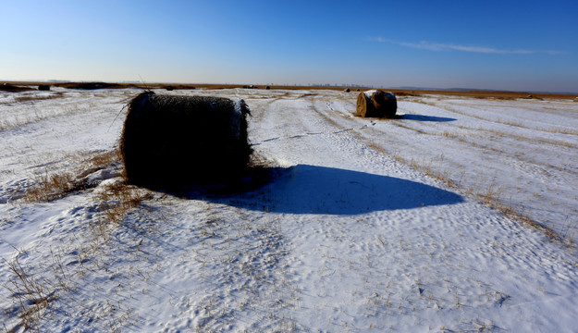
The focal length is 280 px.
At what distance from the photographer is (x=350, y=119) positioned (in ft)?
72.8

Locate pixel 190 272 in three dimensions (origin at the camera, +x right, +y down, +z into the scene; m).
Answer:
(-1.63, 1.77, 4.59)

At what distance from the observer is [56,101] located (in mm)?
30875

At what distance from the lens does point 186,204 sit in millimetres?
7027

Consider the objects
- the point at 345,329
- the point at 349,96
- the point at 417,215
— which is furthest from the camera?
the point at 349,96

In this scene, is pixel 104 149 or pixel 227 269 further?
pixel 104 149

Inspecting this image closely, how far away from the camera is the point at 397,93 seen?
60.4 meters

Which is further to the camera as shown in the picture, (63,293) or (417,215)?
(417,215)

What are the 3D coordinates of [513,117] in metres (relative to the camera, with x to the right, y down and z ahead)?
(19.12, -4.13, 23.45)

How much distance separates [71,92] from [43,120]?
106ft

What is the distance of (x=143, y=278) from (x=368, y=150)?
35.1ft

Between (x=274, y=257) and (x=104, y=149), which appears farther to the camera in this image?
(x=104, y=149)

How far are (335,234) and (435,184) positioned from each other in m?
4.65

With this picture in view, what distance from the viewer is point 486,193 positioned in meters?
8.09

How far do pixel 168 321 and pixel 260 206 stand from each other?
12.2 feet

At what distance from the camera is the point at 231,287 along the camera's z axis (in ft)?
14.2

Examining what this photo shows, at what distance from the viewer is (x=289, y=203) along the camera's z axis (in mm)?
7484

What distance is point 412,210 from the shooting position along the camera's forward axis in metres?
7.10

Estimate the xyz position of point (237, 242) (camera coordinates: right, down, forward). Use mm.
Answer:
(-1039, 1530, 5527)

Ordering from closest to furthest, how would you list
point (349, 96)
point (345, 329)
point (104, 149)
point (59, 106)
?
1. point (345, 329)
2. point (104, 149)
3. point (59, 106)
4. point (349, 96)

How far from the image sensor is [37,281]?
418cm

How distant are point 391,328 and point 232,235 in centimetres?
337

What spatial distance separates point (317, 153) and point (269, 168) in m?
3.12
